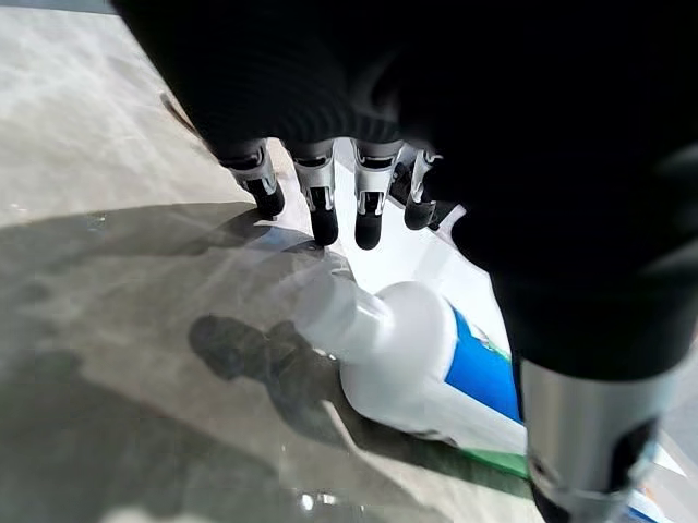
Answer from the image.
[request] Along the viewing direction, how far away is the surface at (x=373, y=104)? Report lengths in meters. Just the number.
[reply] 0.067
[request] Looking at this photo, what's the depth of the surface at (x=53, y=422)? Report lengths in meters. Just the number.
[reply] 0.072
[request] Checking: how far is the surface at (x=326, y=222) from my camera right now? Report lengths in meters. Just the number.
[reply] 0.173
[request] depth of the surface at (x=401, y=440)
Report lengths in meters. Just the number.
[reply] 0.139
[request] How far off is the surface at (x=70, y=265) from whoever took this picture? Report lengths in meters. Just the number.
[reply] 0.091
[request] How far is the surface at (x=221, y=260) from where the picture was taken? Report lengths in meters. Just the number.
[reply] 0.137
